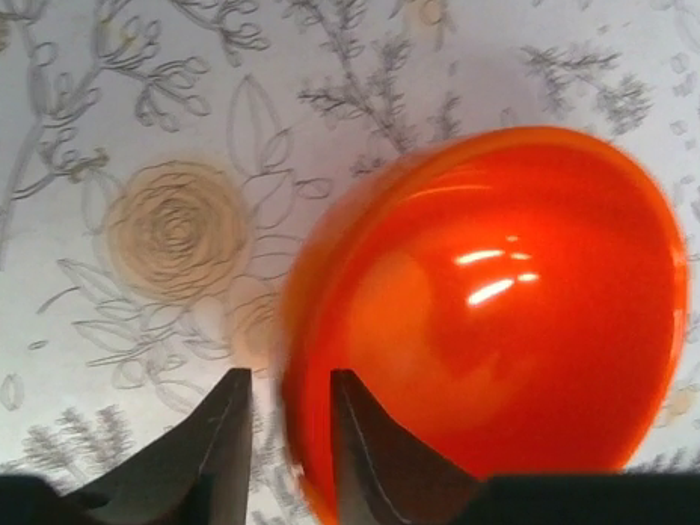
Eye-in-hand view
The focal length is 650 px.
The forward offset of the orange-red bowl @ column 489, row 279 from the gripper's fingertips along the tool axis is 41 millimetres.
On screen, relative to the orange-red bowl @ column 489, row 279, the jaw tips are lower.
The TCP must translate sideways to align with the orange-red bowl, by 56 millimetres right.
